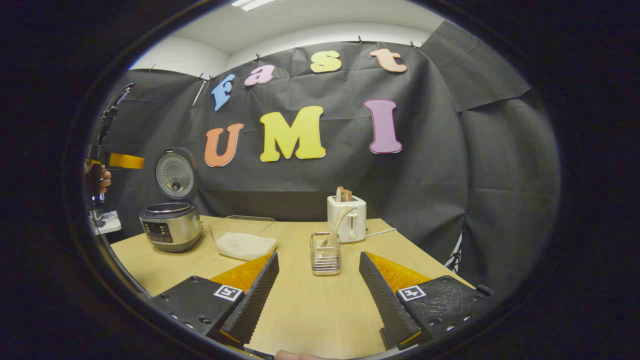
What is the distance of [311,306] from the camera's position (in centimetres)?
25.3

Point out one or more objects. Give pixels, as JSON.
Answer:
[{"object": "wire chopstick holder", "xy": [325, 253]}]

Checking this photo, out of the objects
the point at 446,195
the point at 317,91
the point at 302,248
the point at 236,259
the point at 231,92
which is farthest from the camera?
the point at 231,92

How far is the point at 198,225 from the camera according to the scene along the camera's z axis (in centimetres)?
52.7

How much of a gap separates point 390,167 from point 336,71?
0.725 m

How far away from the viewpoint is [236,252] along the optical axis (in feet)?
1.445

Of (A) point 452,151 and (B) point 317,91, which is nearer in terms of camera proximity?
(A) point 452,151

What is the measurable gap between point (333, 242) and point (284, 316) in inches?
9.21

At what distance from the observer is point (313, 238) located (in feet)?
1.532

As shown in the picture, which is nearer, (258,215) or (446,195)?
(446,195)

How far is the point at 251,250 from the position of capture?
441mm

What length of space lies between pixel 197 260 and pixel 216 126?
98.4 centimetres

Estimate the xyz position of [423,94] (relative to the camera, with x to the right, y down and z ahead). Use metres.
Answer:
(0.561, -0.599, 0.566)

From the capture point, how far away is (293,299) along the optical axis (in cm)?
27.5

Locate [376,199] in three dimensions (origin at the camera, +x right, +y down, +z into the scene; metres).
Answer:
(0.298, 0.023, 0.780)

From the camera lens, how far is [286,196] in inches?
32.85

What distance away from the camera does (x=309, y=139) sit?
0.770m

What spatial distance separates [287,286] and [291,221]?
1.871ft
